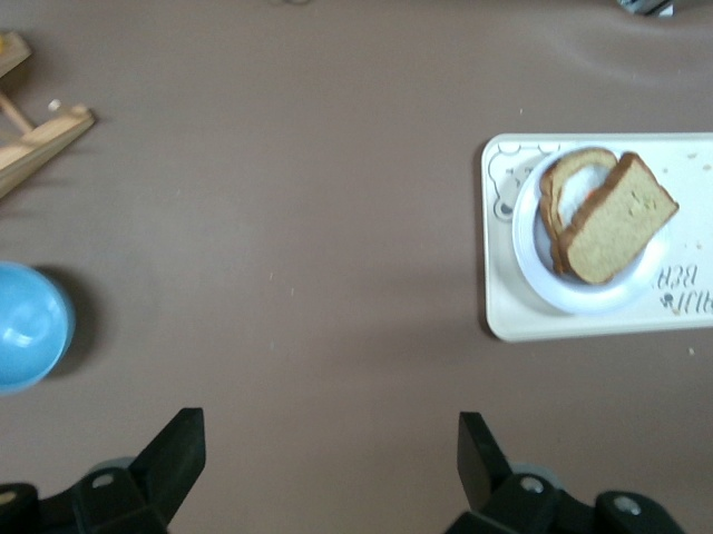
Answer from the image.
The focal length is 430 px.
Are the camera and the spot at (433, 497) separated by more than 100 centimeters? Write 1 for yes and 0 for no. 0
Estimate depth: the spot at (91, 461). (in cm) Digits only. 51.7
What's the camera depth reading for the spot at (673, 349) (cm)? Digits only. 60.4
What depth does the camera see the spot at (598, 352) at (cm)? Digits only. 59.0
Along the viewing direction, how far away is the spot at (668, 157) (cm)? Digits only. 59.7
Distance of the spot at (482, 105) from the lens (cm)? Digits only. 56.6
